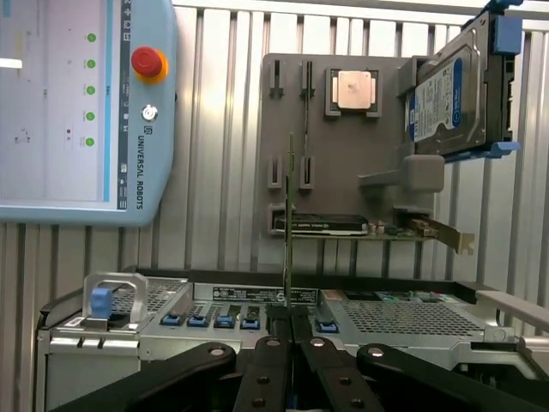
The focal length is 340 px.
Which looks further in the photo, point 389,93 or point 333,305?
point 389,93

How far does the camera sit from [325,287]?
39.3cm

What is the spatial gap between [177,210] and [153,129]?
0.097 meters

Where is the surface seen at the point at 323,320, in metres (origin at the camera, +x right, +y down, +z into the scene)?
(0.047, 0.104, 0.317)

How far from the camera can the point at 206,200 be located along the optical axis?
0.403 metres

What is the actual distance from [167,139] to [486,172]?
381 millimetres

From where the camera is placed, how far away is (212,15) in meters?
0.399

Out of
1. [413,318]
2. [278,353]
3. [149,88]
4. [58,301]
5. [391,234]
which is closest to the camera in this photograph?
[278,353]

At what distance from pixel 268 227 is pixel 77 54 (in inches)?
10.99

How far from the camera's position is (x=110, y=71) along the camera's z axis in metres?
0.363

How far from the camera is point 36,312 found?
1.313 ft

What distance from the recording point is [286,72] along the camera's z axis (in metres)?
0.394

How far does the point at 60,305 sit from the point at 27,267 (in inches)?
7.99

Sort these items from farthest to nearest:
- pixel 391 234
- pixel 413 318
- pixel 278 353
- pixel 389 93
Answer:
1. pixel 389 93
2. pixel 391 234
3. pixel 413 318
4. pixel 278 353

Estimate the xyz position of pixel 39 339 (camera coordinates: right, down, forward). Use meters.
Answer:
(-0.164, 0.091, 0.234)

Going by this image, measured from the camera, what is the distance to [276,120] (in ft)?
1.299

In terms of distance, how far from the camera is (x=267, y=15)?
40.4 centimetres

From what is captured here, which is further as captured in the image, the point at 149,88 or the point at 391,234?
the point at 149,88

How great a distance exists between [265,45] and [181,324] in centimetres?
32.5

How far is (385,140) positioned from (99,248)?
36.5 centimetres

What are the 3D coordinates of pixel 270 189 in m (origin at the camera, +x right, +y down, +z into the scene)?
(-0.004, -0.024, 0.386)

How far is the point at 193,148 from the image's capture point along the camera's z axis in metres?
0.401

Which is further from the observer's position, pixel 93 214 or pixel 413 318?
pixel 93 214
